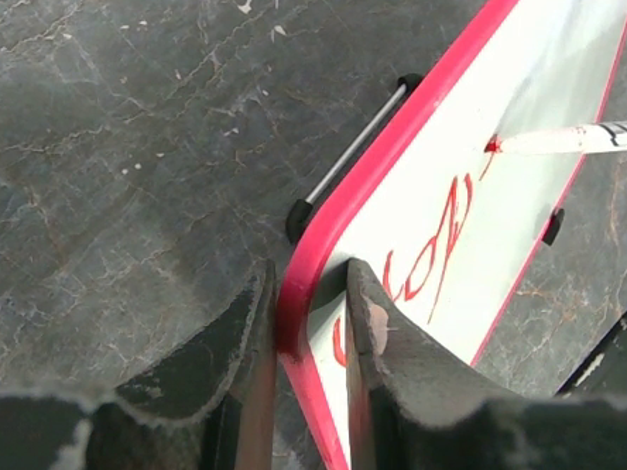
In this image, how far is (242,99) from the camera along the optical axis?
0.347 m

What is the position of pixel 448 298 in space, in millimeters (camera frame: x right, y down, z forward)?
(56, 26, 253)

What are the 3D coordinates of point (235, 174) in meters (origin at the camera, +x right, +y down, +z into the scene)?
(-0.044, -0.034, 0.342)

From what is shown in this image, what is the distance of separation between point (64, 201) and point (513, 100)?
20.8 centimetres

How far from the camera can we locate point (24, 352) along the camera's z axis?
0.279 m

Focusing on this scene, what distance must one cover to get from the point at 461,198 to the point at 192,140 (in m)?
0.172

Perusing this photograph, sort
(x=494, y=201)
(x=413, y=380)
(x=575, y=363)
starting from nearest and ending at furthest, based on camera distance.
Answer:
(x=413, y=380), (x=494, y=201), (x=575, y=363)

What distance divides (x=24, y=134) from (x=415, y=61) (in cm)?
26.3

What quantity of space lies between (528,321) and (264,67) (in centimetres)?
27.9

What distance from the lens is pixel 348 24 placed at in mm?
394

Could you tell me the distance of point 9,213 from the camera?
0.913 feet

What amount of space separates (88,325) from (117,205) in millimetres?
60

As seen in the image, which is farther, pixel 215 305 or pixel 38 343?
pixel 215 305

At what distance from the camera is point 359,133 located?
0.392 meters

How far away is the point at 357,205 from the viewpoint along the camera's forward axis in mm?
135

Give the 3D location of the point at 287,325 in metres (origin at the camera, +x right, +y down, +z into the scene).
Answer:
(-0.006, 0.019, 0.132)

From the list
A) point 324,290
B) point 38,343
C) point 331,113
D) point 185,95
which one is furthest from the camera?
point 331,113

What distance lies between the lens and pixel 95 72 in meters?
0.302

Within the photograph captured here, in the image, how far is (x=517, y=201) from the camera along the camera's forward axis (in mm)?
300

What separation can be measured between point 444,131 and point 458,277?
0.334 feet

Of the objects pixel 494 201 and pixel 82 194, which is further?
pixel 82 194

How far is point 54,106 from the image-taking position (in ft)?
0.955

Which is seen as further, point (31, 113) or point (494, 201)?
point (31, 113)
